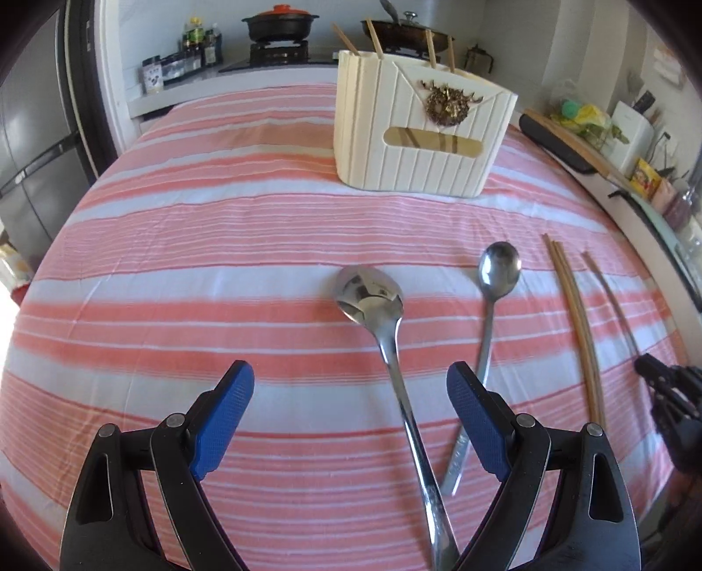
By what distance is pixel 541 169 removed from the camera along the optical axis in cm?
36.5

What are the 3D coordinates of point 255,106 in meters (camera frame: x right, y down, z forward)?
(-0.171, -0.337, 0.393)

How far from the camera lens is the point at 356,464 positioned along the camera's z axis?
110mm

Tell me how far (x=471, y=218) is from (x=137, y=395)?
11.66 inches

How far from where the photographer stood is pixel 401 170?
225mm

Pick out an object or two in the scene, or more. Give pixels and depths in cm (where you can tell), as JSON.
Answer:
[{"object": "smaller spoon", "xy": [497, 267], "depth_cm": 17.7}, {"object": "striped cloth", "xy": [198, 245], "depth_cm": 18.2}, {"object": "black pot", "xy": [281, 24]}, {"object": "cream utensil holder", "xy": [417, 128], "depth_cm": 19.1}]

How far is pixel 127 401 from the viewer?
10.9 centimetres

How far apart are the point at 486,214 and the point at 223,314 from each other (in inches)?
9.81

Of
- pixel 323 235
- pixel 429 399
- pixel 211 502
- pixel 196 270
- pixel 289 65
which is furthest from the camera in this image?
pixel 289 65

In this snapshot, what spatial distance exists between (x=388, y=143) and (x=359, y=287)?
132 mm

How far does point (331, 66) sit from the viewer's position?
49.2 cm

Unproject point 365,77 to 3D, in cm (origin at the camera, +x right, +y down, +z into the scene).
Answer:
(1.3, -16.0, 15.7)

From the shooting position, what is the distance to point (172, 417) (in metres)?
0.07

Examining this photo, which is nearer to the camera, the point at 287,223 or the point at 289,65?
the point at 287,223

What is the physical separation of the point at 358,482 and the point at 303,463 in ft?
0.09

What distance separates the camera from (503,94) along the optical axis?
158 mm

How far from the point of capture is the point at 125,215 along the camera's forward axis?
0.658 feet

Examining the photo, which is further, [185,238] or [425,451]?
[185,238]
